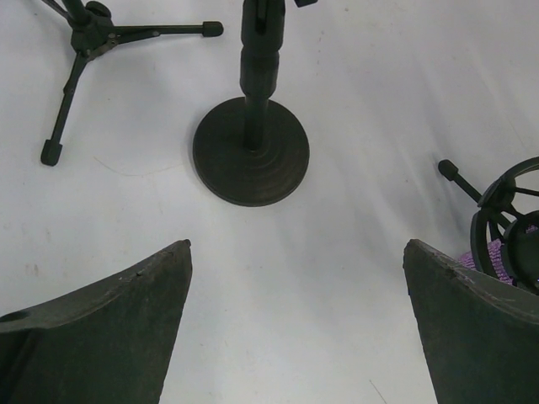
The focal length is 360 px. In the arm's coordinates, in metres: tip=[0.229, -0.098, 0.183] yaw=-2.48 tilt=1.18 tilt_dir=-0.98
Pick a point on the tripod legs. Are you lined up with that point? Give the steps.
Tripod legs: pixel (80, 49)
Spot straight below the gripper: (269, 284)
Error right in the picture: about -0.175 m
Error up in the picture: about 0.202 m
Picture right, in the arm's axes = (cos(yaw), sin(yaw)) = (cos(-2.48), sin(-2.48)) = (-0.789, -0.614)
Picture up, in the arm's axes = (-sin(yaw), cos(yaw)) = (0.614, -0.789)
Move = error right * picture right + error up * picture up = -0.175 * (-0.789, -0.614) + 0.202 * (0.614, -0.789) = (0.262, -0.052) m
New position = tip + move = (0.229, -0.098) + (0.262, -0.052) = (0.491, -0.150) m
Length of the move = sqrt(0.262^2 + (-0.052)^2) = 0.267 m
Lined up (within 0.02 m)? 0.267 >= 0.02, so no
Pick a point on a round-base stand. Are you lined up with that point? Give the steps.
Round-base stand: pixel (248, 155)
Spot straight below the gripper: (269, 284)
Error right in the picture: about -0.022 m
Error up in the picture: about 0.115 m
Picture right, in the arm's axes = (cos(yaw), sin(yaw)) = (cos(-2.48), sin(-2.48)) = (-0.789, -0.614)
Picture up, in the arm's axes = (-sin(yaw), cos(yaw)) = (0.614, -0.789)
Move = error right * picture right + error up * picture up = -0.022 * (-0.789, -0.614) + 0.115 * (0.614, -0.789) = (0.088, -0.077) m
New position = tip + move = (0.229, -0.098) + (0.088, -0.077) = (0.317, -0.175) m
Length of the move = sqrt(0.088^2 + (-0.077)^2) = 0.117 m
Lined up (within 0.02 m)? 0.117 >= 0.02, so no
